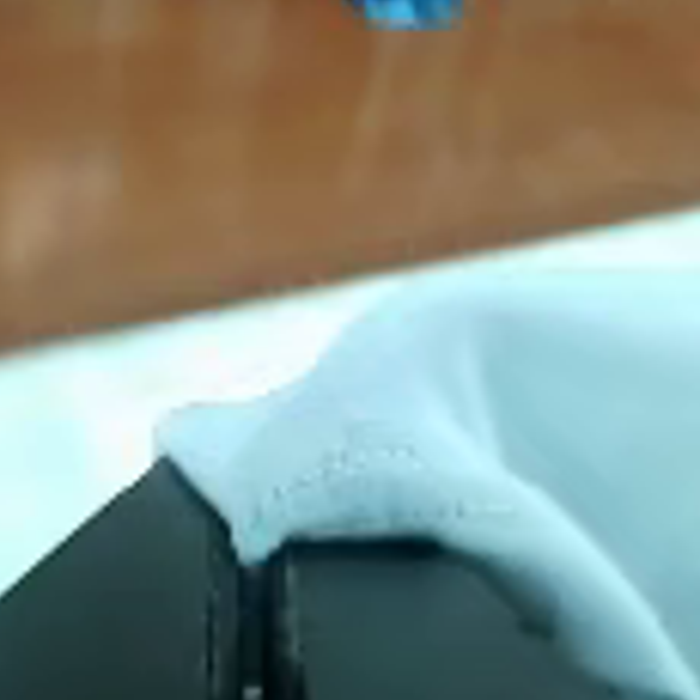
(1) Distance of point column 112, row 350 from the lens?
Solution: That's 0.967 m.
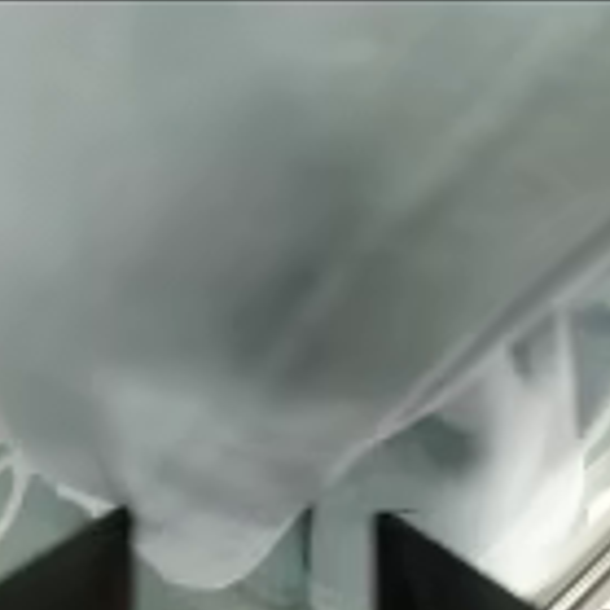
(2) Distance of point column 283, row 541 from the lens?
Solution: That's 0.244 m.
